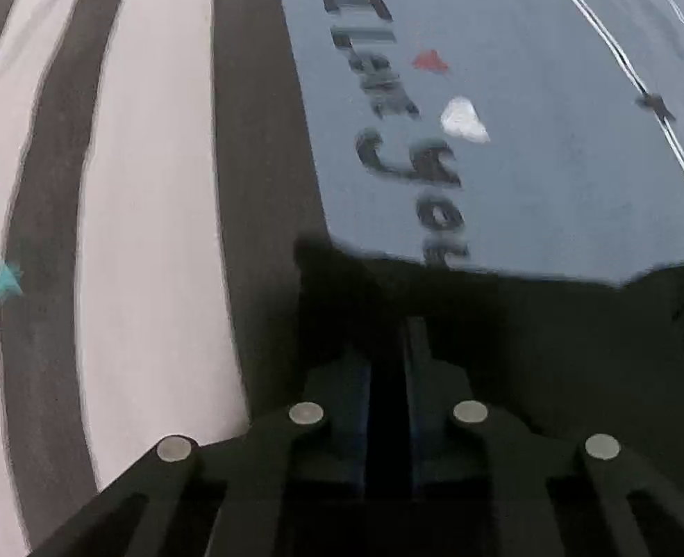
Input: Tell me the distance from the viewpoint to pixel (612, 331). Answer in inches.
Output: 5.5
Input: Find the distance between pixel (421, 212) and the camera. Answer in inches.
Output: 6.1
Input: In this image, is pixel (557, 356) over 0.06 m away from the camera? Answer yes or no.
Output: Yes.
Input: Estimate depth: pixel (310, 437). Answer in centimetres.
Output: 8.3
